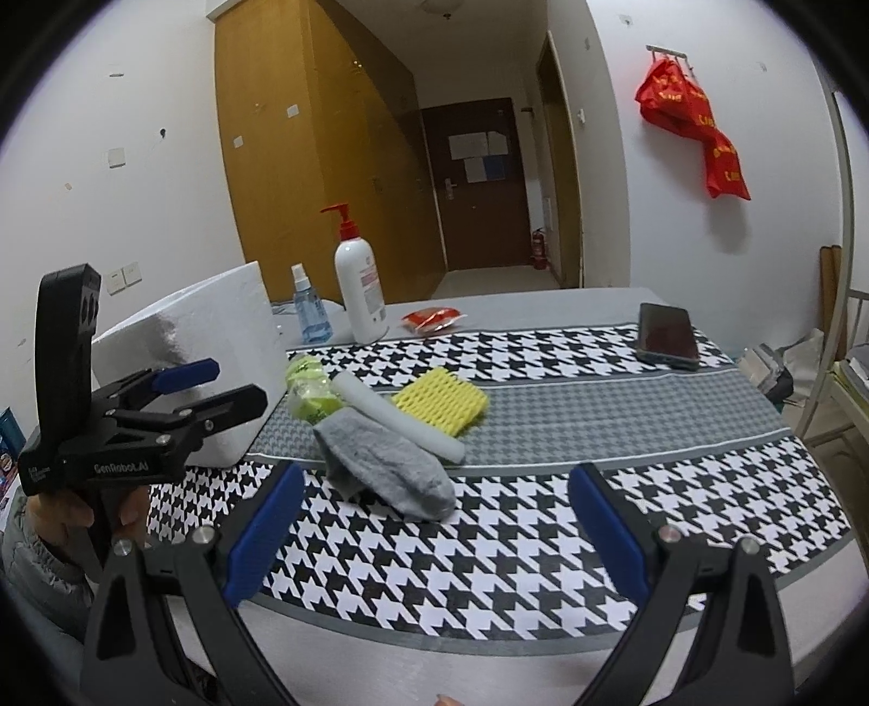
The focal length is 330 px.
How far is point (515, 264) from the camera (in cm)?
377.7
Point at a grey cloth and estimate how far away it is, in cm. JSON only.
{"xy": [363, 454], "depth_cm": 20.7}
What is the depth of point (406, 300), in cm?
243.9
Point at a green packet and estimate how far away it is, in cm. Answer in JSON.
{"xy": [312, 398], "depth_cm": 21.5}
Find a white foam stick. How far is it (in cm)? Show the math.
Position in the image: (348, 385)
Edge pixels: (333, 378), (461, 459)
Size in pixels = sqrt((461 - 333)^2 + (459 - 378)^2) = 151 px
Physical size: about 10.9 cm
Depth = focal length * physical size / size in pixels = 330 * 10.9 / 151 = 23.8 cm
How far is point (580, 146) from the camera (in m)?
1.43
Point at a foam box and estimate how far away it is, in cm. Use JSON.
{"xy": [218, 317], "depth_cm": 25.7}
